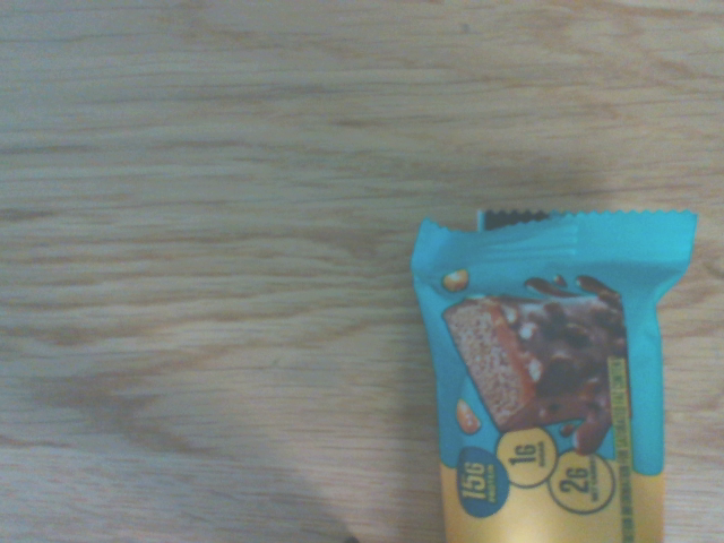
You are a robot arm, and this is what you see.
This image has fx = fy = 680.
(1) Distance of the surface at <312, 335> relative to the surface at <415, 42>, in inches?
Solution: 3 in
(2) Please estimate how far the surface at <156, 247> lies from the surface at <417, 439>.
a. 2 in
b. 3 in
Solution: b
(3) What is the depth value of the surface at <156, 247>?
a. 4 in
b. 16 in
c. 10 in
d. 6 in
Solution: d
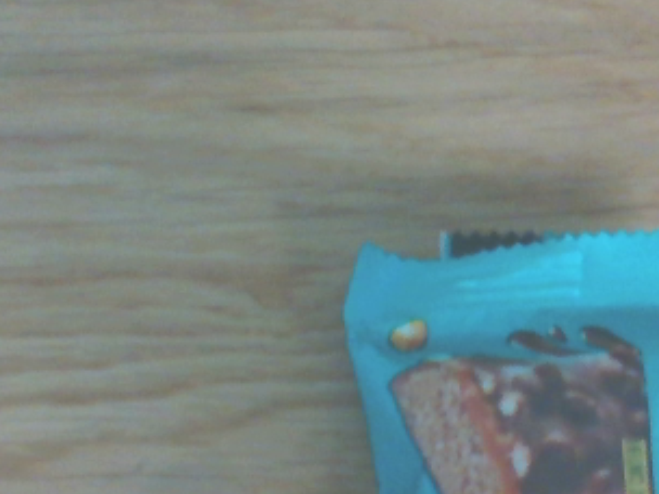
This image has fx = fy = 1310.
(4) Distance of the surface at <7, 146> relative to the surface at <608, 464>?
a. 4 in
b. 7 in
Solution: a
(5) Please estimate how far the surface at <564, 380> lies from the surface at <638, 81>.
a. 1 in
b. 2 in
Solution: b
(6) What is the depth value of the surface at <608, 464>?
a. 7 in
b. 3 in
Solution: a
